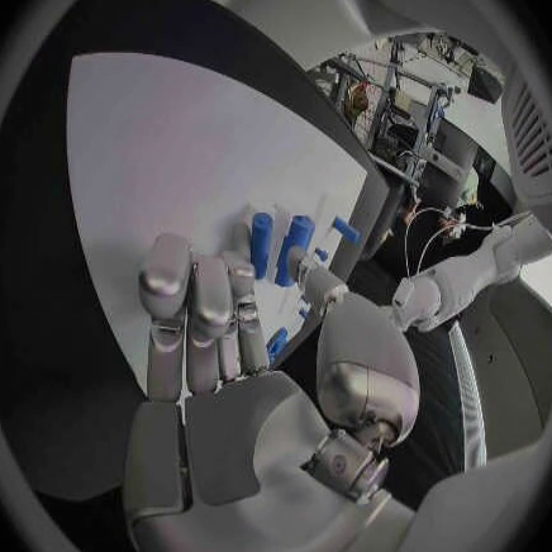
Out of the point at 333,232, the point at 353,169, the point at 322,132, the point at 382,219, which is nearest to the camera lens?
the point at 322,132

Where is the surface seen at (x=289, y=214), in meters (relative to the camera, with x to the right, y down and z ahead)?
(0.013, -0.047, 0.159)

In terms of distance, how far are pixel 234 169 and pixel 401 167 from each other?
63.77 inches

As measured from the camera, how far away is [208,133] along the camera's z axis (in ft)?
0.259

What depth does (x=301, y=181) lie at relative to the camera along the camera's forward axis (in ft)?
0.522

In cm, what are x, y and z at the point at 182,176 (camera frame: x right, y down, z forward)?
(-5.3, -4.6, 8.2)

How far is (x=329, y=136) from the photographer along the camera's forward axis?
0.158m

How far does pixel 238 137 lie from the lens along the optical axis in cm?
9.3

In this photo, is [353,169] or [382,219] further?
[382,219]

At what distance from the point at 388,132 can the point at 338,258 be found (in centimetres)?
118.5

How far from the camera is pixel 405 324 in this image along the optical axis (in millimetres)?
341

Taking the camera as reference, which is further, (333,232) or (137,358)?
(333,232)

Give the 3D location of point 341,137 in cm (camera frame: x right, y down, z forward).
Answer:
(8.1, -13.5, 17.3)

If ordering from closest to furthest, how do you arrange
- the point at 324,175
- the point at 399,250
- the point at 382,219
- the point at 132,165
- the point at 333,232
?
the point at 132,165 < the point at 324,175 < the point at 333,232 < the point at 382,219 < the point at 399,250

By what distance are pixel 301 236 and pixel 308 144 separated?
0.070m

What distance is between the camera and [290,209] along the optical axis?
168mm

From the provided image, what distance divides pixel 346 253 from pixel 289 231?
353 mm

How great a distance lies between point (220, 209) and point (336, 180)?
0.546 feet

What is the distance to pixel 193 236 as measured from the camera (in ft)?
0.350

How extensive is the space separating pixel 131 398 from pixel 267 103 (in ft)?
0.838

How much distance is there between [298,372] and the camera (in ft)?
3.246

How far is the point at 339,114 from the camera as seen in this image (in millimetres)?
151

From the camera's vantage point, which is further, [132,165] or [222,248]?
[222,248]
